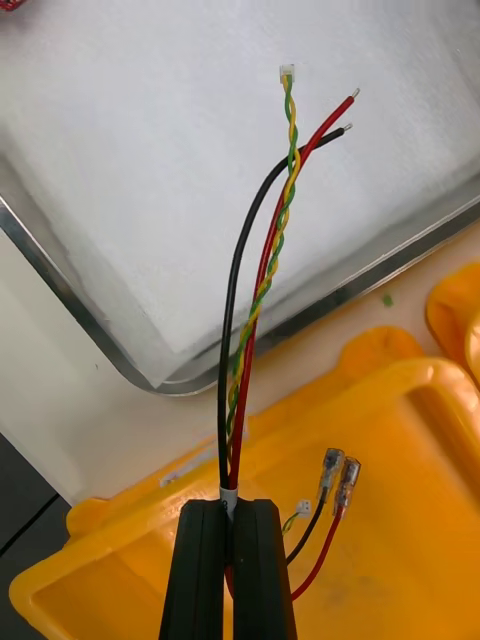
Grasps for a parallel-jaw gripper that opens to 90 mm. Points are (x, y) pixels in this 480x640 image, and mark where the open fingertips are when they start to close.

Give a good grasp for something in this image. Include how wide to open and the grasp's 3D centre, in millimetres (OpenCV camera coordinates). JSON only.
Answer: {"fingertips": [[268, 188], [372, 79]], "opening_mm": 65, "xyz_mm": [40, -85, 183]}

